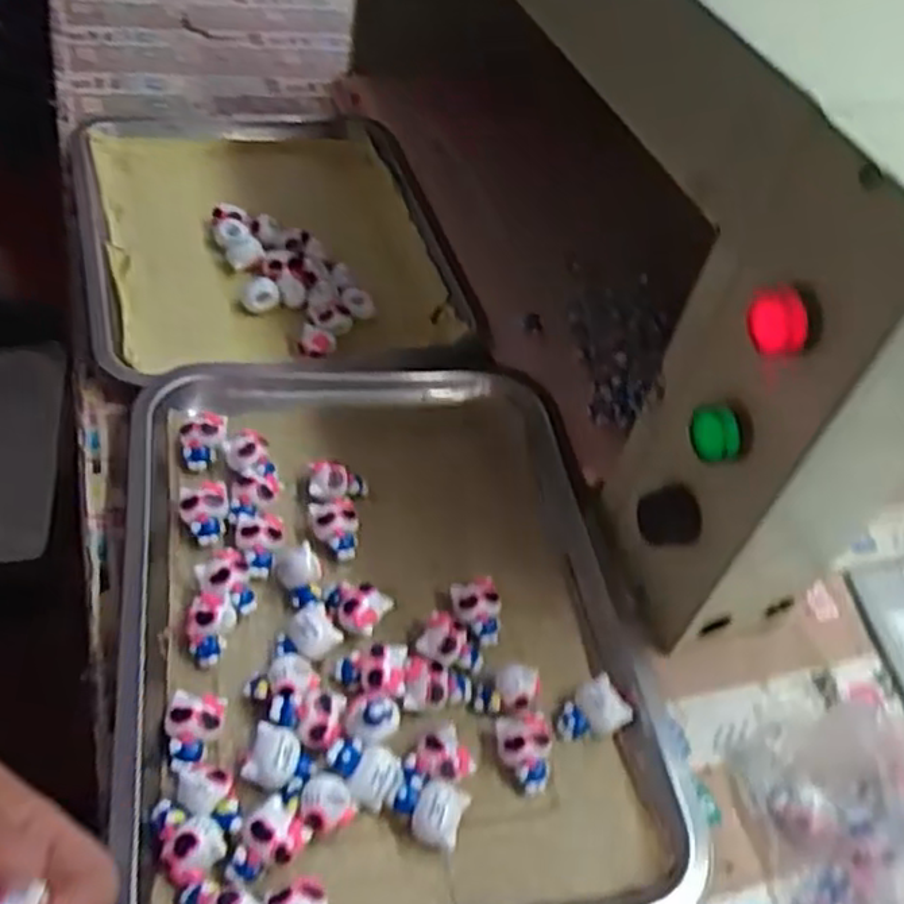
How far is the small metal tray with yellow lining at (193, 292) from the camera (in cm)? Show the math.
Opposite edges: (85, 290), (452, 269)
Physical span: about 28.4 cm
Apparent span = sqrt((452 - 85)^2 + (290 - 269)^2) = 368 px
Focal length: about 900 px
Distance from the camera = focal length * physical span / apparent span = 900 * 28.4 / 368 = 69.5 cm
